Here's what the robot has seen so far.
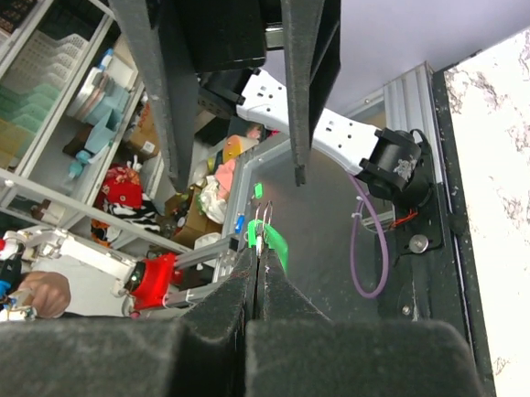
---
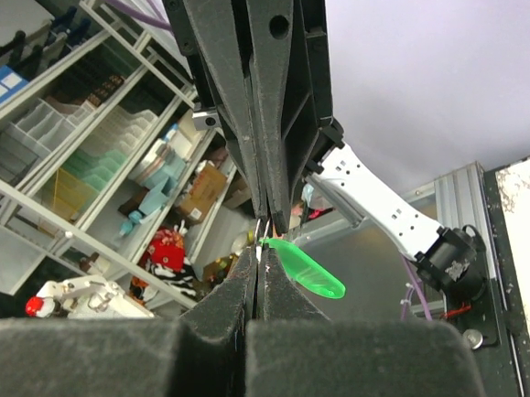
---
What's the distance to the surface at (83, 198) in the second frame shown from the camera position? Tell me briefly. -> Looks like 1.968 m.
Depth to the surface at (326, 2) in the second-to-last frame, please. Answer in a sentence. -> The camera is 0.157 m from the surface at (326, 2) in the second-to-last frame.
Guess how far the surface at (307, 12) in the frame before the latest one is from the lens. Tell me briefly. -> Approximately 0.128 m.
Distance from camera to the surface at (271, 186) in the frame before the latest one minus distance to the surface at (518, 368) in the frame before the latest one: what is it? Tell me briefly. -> Roughly 0.532 m farther from the camera.
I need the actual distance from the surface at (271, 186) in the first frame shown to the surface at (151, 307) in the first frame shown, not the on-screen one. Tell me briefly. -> ~0.494 m
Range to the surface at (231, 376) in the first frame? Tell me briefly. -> 0.054 m.
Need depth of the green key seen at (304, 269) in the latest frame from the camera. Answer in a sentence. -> The depth is 0.157 m.
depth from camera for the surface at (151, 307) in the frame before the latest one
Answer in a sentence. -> Its depth is about 1.027 m.
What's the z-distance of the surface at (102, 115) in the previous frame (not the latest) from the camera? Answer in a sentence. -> It's 2.173 m away.
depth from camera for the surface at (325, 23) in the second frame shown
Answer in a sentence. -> I'd estimate 0.176 m.
